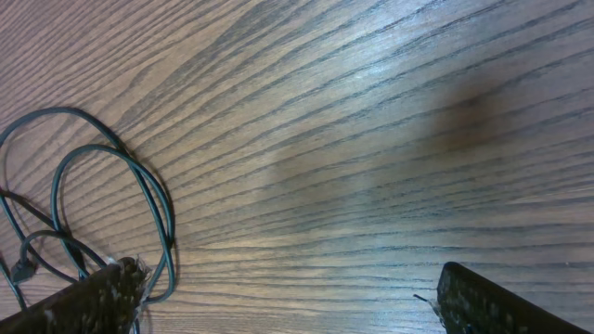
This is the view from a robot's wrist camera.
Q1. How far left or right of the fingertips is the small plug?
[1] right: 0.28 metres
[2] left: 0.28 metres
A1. [2]

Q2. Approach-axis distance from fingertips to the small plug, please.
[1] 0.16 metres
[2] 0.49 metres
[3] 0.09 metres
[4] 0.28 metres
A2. [1]

